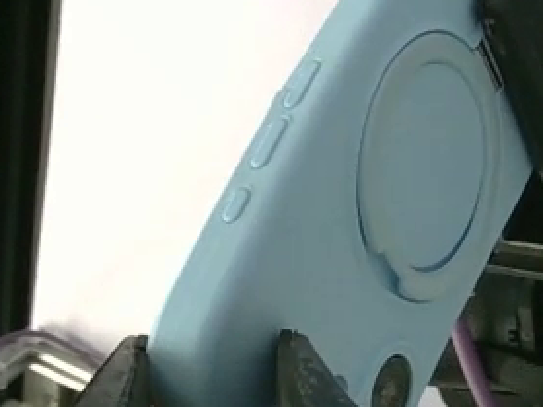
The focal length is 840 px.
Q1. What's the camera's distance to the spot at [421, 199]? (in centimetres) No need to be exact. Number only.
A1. 18

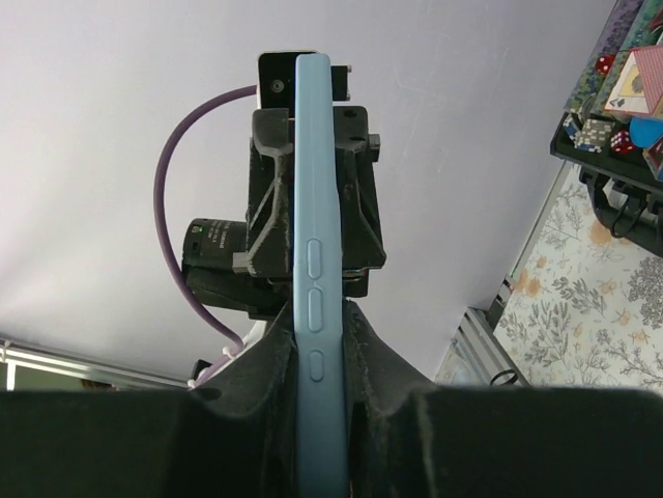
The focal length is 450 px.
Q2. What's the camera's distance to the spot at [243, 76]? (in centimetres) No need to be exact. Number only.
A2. 67

